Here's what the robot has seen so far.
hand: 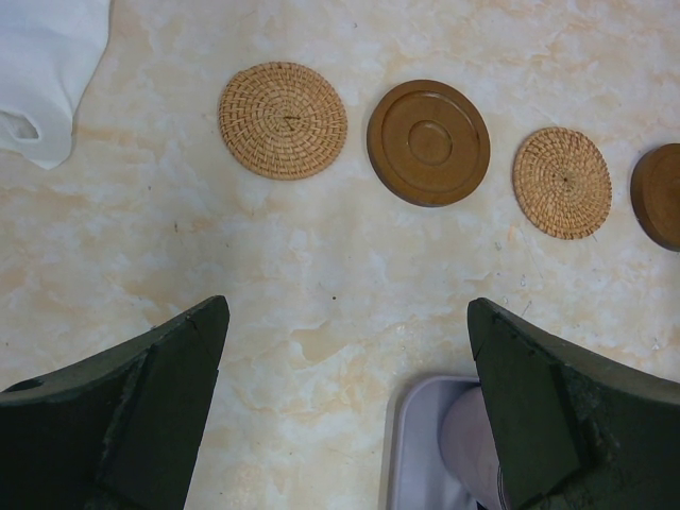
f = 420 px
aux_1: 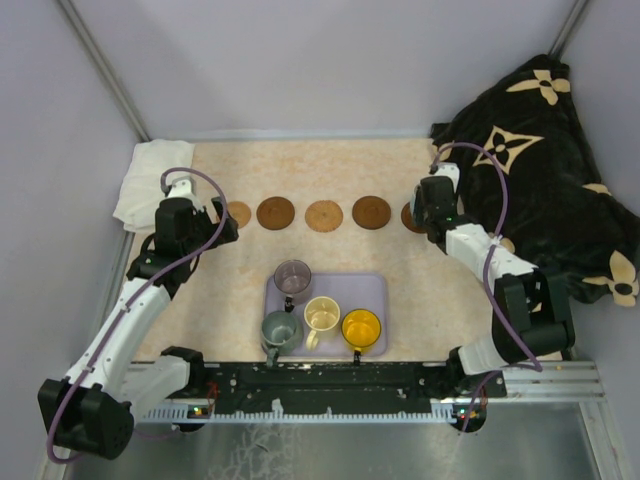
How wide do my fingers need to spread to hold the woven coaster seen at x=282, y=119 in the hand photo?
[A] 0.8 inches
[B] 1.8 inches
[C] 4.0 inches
C

